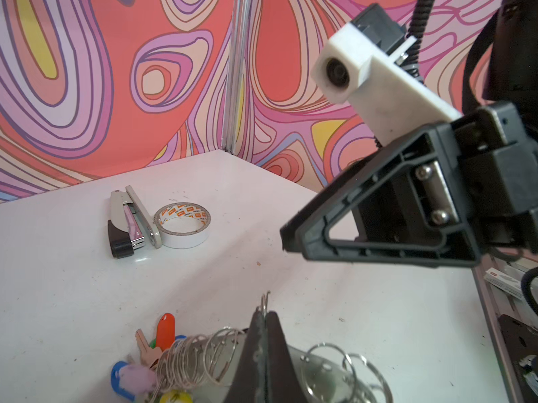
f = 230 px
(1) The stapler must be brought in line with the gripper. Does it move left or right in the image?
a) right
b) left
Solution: a)
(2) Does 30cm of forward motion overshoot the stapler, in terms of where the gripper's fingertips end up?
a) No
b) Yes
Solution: b)
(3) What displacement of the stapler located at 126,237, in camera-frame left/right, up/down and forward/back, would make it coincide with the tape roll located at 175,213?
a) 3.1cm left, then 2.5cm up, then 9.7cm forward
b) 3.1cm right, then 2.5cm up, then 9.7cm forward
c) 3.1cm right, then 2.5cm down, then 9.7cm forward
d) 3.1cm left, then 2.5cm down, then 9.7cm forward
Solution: b)
